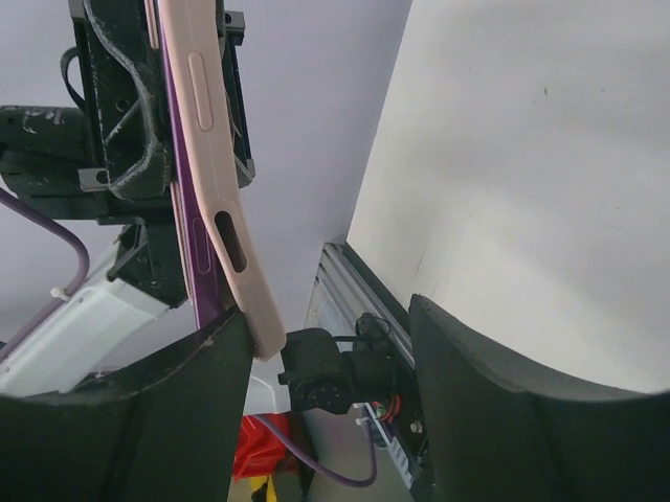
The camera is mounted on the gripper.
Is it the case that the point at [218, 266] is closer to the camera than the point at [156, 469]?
Nope

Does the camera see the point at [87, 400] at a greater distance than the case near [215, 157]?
Nope

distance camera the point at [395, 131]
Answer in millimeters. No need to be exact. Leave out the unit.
575

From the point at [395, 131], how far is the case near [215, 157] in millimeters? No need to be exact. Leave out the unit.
515

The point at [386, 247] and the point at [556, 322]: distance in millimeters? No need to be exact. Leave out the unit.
280

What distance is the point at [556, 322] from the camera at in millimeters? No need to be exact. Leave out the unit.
316

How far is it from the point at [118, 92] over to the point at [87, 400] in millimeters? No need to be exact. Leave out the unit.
165

